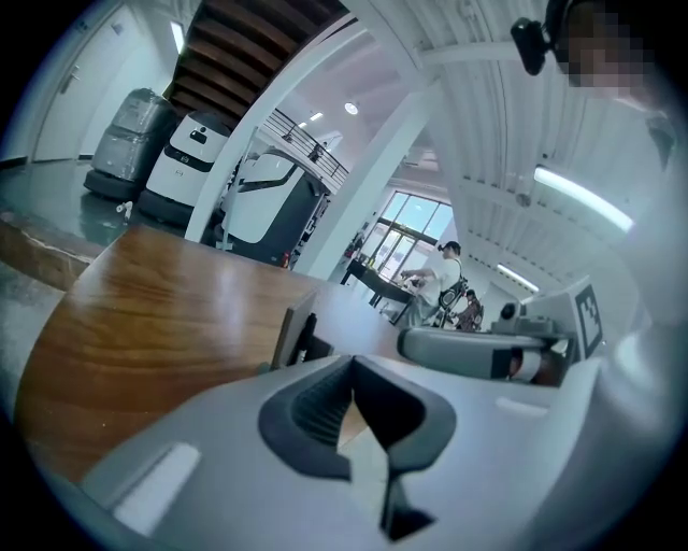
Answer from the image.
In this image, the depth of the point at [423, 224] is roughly 5.14 m.
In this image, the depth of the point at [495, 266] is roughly 3.25 m.
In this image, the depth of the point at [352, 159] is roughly 4.68 m.
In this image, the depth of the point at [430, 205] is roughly 5.04 m.
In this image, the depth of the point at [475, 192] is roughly 1.77 m.
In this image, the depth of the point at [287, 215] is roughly 1.25 m.
